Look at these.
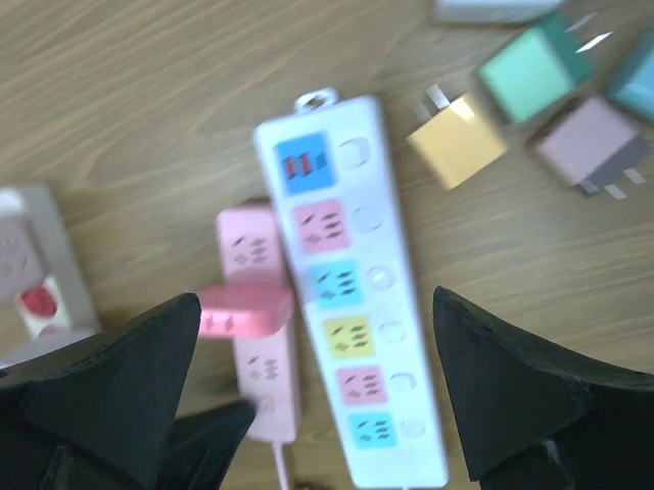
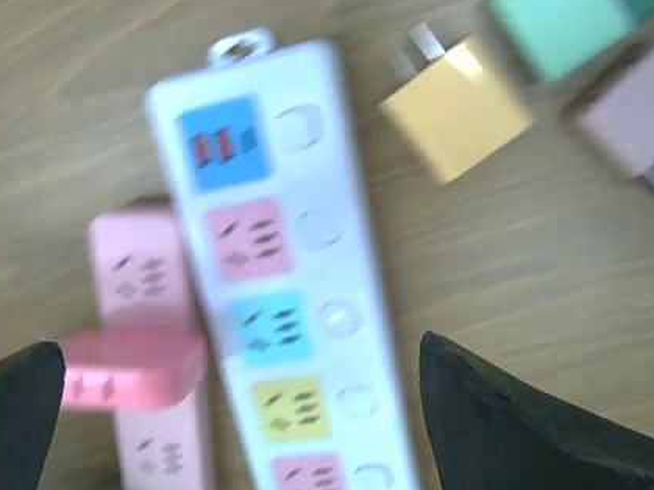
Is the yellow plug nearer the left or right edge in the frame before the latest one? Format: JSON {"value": "right"}
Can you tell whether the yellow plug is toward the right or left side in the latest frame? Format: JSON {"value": "right"}
